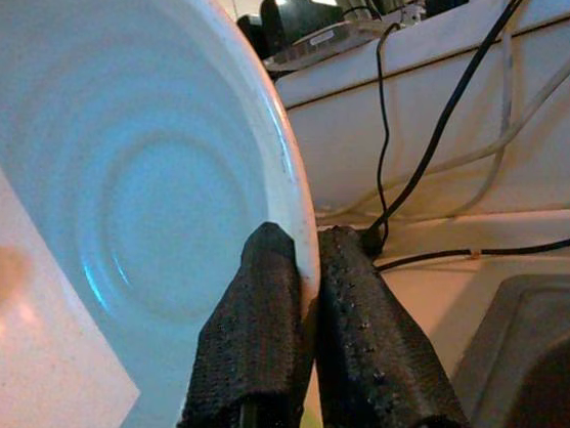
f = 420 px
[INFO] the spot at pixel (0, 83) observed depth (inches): 5.6
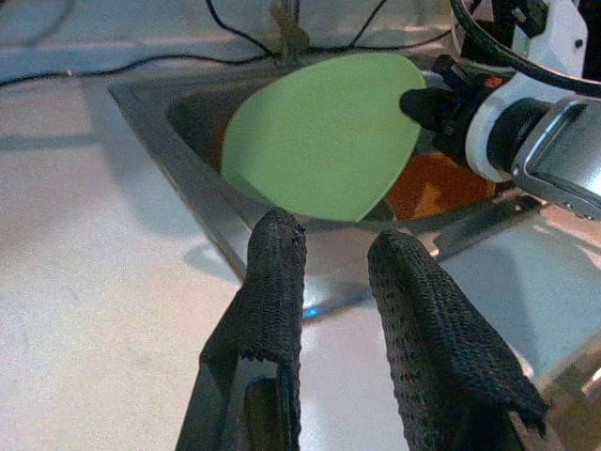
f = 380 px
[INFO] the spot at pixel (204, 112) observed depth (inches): 18.7
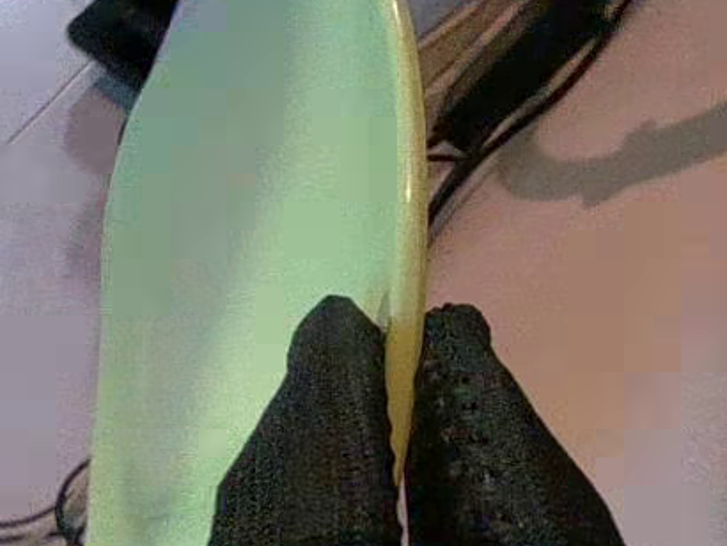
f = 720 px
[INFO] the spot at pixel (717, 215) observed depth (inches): 9.0
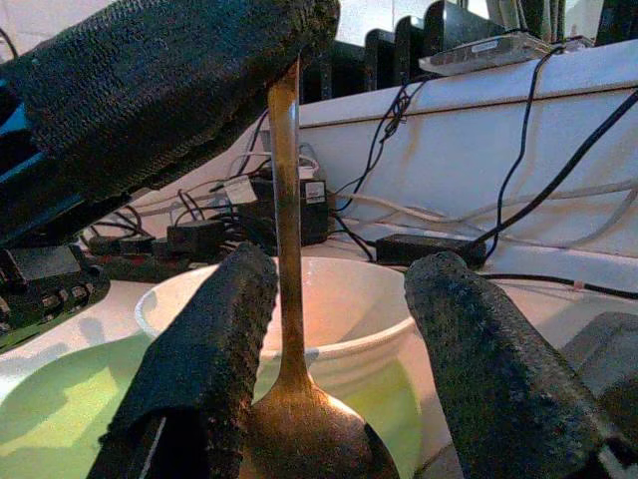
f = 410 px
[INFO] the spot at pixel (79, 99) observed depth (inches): 2.6
